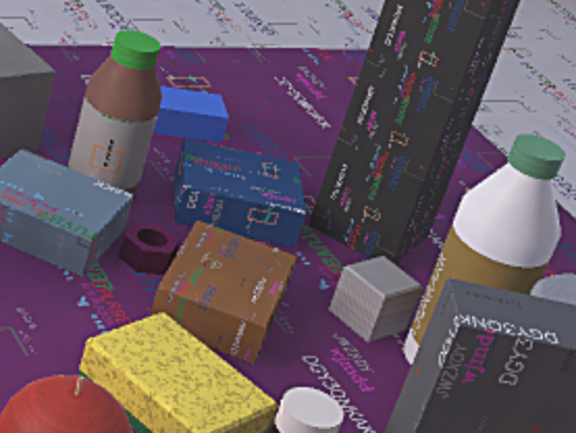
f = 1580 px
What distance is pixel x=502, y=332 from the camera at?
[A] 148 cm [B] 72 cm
[B]
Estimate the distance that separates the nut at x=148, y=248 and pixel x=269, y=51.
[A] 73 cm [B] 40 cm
[B]
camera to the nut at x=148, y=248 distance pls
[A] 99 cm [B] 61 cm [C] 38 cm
[A]
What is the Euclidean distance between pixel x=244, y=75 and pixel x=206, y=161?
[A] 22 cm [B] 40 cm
[A]
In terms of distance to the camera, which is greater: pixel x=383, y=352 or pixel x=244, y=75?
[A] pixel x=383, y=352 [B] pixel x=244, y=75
[B]
